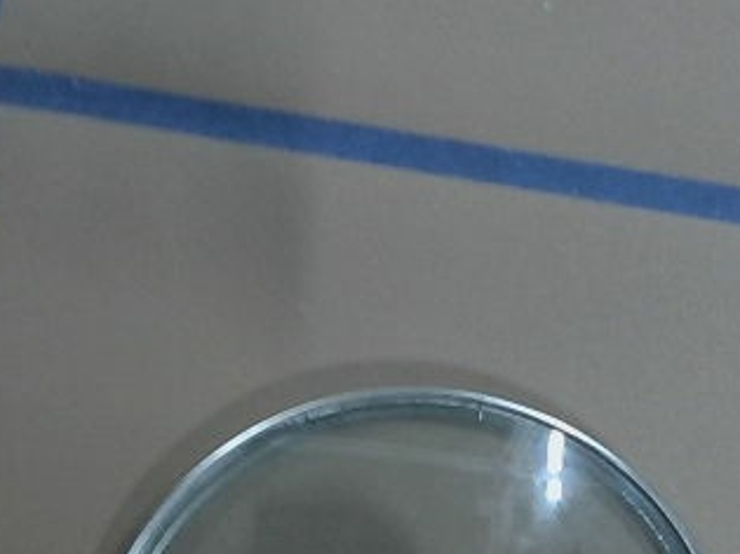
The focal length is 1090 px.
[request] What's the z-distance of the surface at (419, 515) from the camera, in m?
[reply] Estimated at 0.292m.
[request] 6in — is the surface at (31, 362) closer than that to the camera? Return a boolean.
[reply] false
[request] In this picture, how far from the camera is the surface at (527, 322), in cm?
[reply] 29.4cm or so.
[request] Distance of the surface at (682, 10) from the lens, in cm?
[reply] About 29.6cm from the camera.
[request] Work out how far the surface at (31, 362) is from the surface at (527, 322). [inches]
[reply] About 5.2in apart.
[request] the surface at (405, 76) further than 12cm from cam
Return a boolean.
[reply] true
